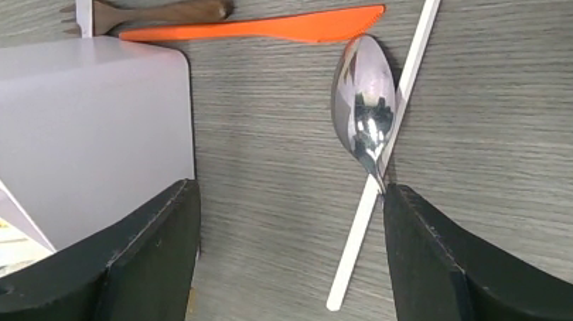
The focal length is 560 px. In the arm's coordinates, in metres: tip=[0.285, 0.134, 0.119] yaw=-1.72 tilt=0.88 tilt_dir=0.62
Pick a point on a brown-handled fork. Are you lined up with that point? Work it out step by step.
Brown-handled fork: at (207, 10)
Where the gripper would land if lowered vertically: (456, 114)
Error right in the picture: about -0.138 m
Error up in the picture: about 0.034 m
Picture right, in the arm's axes = (cos(yaw), sin(yaw)) = (cos(-1.72), sin(-1.72)) = (-0.149, -0.989)
Picture up, in the arm's axes = (-sin(yaw), cos(yaw)) = (0.989, -0.149)
Move = error right * picture right + error up * picture up = -0.138 * (-0.149, -0.989) + 0.034 * (0.989, -0.149) = (0.054, 0.131) m
Target = tip + move = (0.285, 0.134) + (0.054, 0.131) = (0.339, 0.265) m
Distance to move = sqrt(0.054^2 + 0.131^2) = 0.142 m
Lined up (within 0.02 m)? 0.142 >= 0.02, so no
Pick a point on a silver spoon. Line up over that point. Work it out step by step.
Silver spoon: at (364, 99)
Where the gripper would land if lowered vertically: (456, 114)
Error right in the picture: about -0.040 m
Error up in the picture: about 0.001 m
Picture right, in the arm's axes = (cos(yaw), sin(yaw)) = (cos(-1.72), sin(-1.72)) = (-0.149, -0.989)
Picture up, in the arm's axes = (-sin(yaw), cos(yaw)) = (0.989, -0.149)
Move = error right * picture right + error up * picture up = -0.040 * (-0.149, -0.989) + 0.001 * (0.989, -0.149) = (0.007, 0.039) m
Target = tip + move = (0.285, 0.134) + (0.007, 0.039) = (0.292, 0.173) m
Distance to move = sqrt(0.007^2 + 0.039^2) = 0.040 m
Lined up before the move (within 0.02 m)? 0.040 >= 0.02, so no
